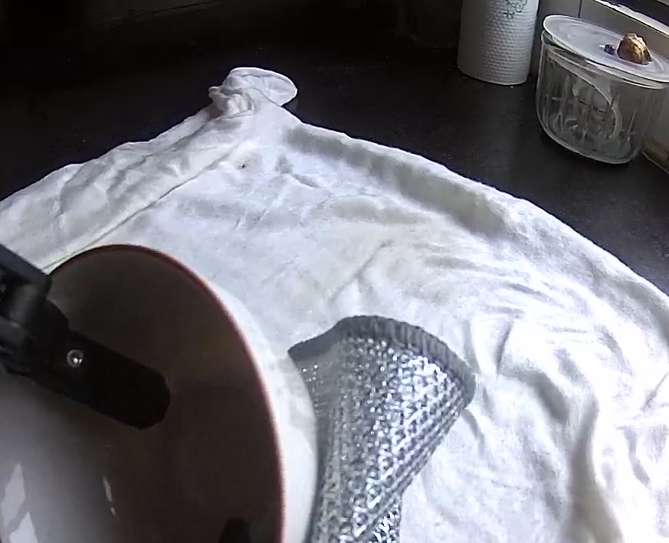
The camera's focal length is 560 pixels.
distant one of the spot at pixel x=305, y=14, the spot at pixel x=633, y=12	The spot at pixel x=305, y=14.
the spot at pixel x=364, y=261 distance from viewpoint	28.1 cm.
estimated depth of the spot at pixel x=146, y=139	38.4 cm.
